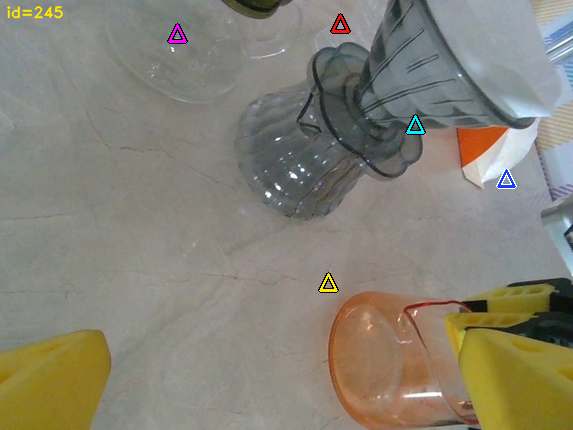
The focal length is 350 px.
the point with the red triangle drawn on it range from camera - 17in
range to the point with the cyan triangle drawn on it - 8in
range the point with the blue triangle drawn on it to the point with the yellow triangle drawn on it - 18in
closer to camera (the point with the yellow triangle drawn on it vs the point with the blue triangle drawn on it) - the point with the yellow triangle drawn on it
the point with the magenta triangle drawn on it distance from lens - 11in
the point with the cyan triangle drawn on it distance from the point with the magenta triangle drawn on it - 8in
